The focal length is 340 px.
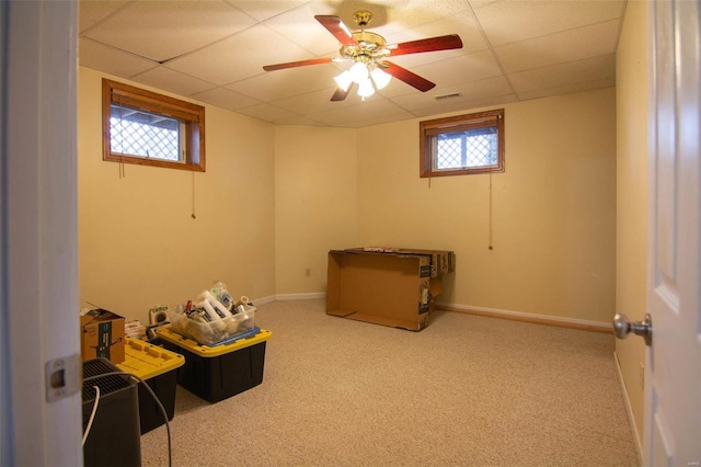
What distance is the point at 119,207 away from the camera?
3.16m

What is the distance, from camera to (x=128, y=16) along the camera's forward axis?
221cm

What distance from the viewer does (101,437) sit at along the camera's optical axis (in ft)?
3.77

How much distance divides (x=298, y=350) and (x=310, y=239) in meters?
2.12

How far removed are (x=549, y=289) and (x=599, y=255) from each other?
23.0 inches

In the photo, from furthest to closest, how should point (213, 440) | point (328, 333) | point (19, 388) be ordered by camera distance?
point (328, 333)
point (213, 440)
point (19, 388)

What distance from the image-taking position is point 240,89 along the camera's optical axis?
3.46 metres

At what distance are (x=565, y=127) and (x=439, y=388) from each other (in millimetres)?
3011

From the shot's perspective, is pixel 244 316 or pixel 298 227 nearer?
pixel 244 316

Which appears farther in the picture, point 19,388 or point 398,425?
point 398,425

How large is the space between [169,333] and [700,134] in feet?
8.68

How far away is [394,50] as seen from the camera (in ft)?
6.87

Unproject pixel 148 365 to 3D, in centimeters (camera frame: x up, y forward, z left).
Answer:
(-73, 190, 112)

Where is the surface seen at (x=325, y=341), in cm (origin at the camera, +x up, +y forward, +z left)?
(-100, 319, 23)

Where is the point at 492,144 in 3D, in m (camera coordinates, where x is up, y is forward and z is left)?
(1.06, 4.06, -1.68)

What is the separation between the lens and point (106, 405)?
1.17m

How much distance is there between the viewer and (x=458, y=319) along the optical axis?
12.9ft

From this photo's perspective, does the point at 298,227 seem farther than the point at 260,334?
Yes

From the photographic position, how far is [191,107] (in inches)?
146

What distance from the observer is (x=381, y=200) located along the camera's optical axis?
4840mm

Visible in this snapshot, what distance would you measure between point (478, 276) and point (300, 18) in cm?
327

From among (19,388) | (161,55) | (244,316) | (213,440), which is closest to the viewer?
(19,388)

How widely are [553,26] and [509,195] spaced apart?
74.8 inches
